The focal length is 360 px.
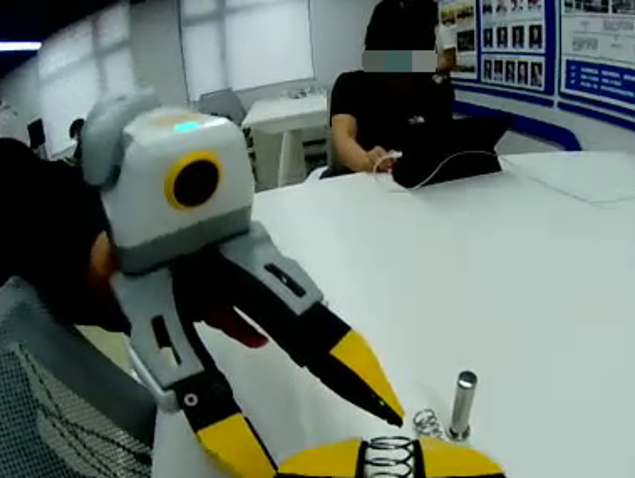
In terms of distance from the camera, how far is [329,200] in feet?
1.984

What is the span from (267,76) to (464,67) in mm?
2397

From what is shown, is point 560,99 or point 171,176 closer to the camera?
point 171,176

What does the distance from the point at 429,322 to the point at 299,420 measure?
5.72 inches

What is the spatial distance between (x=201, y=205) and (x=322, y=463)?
12.2 cm

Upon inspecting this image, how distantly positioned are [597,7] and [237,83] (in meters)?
3.926

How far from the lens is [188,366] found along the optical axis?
13.4 cm

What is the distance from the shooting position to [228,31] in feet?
12.545

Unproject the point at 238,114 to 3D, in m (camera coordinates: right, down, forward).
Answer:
(-1.021, -1.529, 4.144)

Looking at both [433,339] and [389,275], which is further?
[389,275]

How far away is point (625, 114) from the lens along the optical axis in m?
1.577

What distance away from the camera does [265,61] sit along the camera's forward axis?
4080 millimetres

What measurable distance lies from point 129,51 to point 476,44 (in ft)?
13.703

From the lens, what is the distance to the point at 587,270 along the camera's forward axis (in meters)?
0.318

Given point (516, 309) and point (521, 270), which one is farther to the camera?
point (521, 270)

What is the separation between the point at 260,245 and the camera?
194mm

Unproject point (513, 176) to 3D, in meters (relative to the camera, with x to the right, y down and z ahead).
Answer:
(0.378, -0.131, 0.612)

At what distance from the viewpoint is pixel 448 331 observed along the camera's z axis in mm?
285

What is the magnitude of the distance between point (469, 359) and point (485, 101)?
12.370 ft

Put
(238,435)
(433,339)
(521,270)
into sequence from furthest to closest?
(521,270), (433,339), (238,435)

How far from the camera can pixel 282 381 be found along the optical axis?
268mm

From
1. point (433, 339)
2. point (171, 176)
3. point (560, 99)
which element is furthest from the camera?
point (560, 99)

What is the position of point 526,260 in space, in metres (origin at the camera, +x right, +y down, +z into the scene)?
(0.240, 0.022, 0.356)
